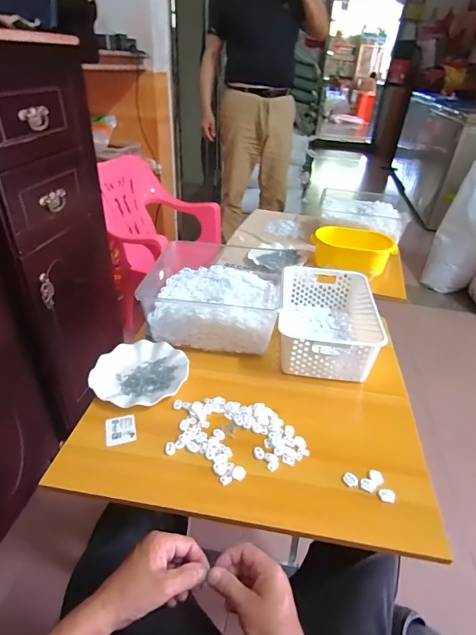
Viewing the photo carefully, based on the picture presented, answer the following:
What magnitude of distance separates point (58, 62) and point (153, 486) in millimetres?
872

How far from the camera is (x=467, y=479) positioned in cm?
114.2

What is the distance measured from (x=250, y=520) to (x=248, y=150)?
1780mm

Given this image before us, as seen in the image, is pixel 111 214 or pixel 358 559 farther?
pixel 111 214

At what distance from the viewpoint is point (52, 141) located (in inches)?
33.71

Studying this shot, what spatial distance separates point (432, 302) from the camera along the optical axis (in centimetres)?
215.2

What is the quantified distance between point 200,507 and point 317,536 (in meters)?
0.172

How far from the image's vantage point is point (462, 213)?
201.4 cm

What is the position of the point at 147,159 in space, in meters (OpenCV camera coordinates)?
(-0.426, -0.741, 1.775)

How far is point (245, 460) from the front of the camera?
2.016ft

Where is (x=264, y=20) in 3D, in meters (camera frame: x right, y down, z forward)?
(0.124, -1.403, 1.785)

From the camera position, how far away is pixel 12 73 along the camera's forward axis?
708 mm

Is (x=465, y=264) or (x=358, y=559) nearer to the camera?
(x=358, y=559)

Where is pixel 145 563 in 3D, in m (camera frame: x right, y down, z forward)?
(-0.105, 0.278, 0.428)

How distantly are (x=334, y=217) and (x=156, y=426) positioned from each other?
37.45 inches

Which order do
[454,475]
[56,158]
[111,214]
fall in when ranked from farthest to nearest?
[111,214], [454,475], [56,158]

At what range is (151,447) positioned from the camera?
62.9 cm

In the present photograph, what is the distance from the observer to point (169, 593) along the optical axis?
416mm

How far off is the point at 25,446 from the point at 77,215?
2.034ft

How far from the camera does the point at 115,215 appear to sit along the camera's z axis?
5.258 feet

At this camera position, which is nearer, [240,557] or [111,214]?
[240,557]

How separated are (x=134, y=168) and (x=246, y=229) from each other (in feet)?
2.063

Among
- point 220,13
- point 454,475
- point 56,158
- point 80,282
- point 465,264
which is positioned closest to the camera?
point 56,158
